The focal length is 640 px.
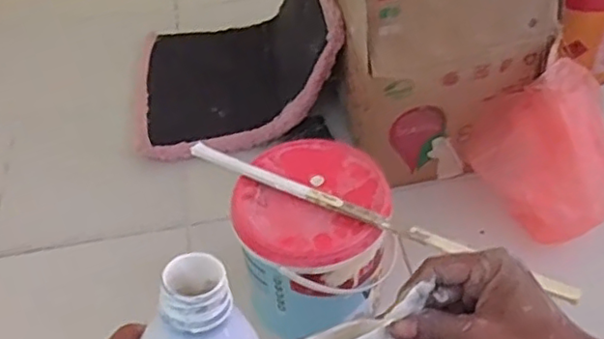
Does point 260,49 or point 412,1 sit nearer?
point 412,1

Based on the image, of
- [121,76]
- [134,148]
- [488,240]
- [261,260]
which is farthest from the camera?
[121,76]

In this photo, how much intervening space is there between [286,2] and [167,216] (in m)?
0.495

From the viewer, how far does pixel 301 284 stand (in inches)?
27.95

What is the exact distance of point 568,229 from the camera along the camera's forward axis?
0.840m

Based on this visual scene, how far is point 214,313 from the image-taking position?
0.915 ft

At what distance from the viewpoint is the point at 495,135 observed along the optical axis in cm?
88.6

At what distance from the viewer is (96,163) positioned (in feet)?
3.386

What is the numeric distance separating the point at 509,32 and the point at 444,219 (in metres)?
0.299

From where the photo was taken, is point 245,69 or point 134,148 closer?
point 134,148

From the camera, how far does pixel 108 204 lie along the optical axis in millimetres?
989

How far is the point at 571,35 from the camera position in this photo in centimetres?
108.2

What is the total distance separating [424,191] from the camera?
3.244 feet

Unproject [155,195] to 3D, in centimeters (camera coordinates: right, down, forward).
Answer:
(-23.0, 4.1, 99.7)

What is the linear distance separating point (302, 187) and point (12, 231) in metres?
0.501

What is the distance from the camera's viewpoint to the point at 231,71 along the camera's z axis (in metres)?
1.212

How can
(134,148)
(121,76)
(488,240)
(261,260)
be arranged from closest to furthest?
(261,260), (488,240), (134,148), (121,76)

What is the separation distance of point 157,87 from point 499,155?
64.0 centimetres

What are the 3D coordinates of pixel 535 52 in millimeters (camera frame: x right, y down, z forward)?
(308, -154, 846)

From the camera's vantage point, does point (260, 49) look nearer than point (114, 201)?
No

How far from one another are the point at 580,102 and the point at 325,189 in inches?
13.69

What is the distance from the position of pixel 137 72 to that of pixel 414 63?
57.3cm

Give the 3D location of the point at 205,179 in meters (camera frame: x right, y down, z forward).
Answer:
(-0.151, 0.015, 1.000)
